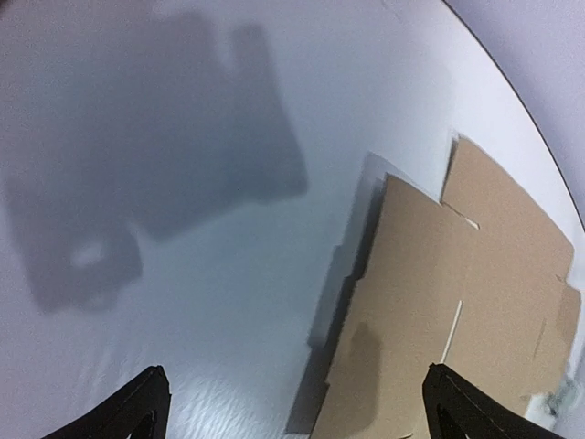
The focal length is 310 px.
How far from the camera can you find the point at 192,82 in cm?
13.0

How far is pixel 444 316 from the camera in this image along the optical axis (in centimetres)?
21.1

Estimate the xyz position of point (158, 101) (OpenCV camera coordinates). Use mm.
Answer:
(-55, -52, 124)

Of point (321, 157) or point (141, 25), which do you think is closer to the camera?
point (141, 25)

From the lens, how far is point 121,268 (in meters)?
0.121

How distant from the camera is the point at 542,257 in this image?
0.304 metres

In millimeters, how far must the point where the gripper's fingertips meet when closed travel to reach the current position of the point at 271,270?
65

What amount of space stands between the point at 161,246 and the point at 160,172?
32mm

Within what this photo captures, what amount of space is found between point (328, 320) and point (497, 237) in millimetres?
192

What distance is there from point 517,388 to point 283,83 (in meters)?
0.473

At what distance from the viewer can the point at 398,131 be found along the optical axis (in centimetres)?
18.2

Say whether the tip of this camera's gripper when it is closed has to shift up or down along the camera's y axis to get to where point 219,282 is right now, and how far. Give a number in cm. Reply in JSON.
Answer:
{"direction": "up", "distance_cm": 2.6}

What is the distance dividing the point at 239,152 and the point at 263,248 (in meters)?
0.046

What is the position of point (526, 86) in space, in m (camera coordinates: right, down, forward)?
(0.302, -0.168, 0.286)

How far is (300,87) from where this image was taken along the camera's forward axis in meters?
0.153

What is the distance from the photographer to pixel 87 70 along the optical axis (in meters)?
0.109

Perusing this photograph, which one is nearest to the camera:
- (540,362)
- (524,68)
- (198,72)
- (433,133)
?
(198,72)

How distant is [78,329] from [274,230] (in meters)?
0.104

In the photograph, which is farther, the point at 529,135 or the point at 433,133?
the point at 529,135

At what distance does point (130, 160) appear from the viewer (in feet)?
0.395

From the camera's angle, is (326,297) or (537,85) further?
(537,85)

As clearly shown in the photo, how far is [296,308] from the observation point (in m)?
0.156

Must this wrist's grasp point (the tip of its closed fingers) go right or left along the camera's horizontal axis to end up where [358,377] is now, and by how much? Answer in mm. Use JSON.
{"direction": "right", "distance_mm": 44}

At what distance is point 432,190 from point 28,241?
0.233 metres

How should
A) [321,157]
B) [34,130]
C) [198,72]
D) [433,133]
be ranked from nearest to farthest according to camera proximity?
[34,130] < [198,72] < [321,157] < [433,133]

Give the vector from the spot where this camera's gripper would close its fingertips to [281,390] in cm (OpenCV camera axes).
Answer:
(-0.4, 3.9, 6.2)

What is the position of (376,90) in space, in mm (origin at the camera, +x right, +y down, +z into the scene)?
(56, -79, 174)
